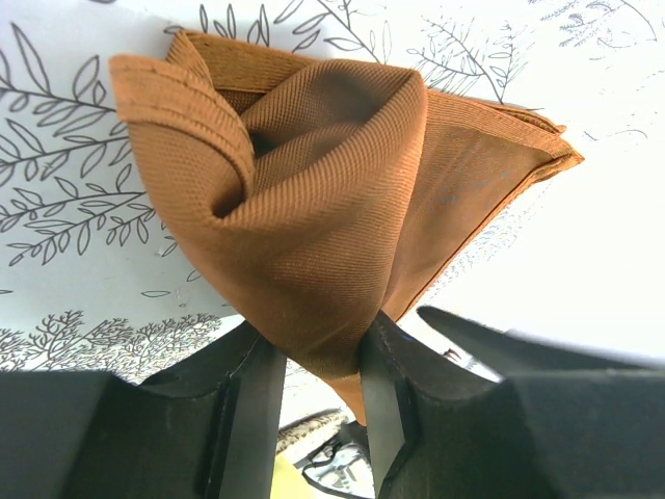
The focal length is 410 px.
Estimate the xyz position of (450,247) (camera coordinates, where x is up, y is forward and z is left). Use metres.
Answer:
(0.003, 0.200, -0.062)

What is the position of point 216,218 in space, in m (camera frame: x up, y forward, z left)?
(0.006, 0.074, 0.019)

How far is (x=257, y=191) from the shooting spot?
0.280ft

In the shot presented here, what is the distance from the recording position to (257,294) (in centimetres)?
9.1

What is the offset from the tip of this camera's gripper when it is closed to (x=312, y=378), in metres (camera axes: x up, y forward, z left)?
(-0.062, 0.110, 0.006)

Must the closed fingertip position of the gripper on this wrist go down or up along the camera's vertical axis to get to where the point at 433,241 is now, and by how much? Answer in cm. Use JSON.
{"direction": "up", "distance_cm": 2.3}

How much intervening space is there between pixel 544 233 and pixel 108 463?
0.317 metres

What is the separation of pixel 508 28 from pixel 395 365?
0.090m

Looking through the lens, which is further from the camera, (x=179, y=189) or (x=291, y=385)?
(x=291, y=385)

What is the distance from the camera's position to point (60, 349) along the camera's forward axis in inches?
4.20

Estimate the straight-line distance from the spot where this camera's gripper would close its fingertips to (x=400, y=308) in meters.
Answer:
0.096

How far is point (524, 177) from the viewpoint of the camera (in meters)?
0.177

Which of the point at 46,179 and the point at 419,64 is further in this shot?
the point at 419,64

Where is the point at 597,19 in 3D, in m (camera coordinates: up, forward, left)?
(0.072, 0.123, -0.084)

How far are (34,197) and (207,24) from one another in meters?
0.043

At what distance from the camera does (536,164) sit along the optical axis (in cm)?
17.4

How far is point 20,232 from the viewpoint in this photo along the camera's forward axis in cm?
7.5

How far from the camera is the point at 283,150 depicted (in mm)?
87

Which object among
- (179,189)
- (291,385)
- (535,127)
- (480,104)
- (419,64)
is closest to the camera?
(179,189)

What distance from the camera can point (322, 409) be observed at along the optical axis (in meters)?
0.342

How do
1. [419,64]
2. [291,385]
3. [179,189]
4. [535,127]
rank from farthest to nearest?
[291,385] → [535,127] → [419,64] → [179,189]

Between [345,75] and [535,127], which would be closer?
[345,75]

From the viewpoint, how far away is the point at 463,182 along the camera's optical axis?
0.156 m

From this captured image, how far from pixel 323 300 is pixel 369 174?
0.033 m

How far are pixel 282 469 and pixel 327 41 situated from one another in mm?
315

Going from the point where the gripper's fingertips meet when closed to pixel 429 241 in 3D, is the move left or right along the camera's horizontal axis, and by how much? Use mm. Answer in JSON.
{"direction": "right", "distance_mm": 48}
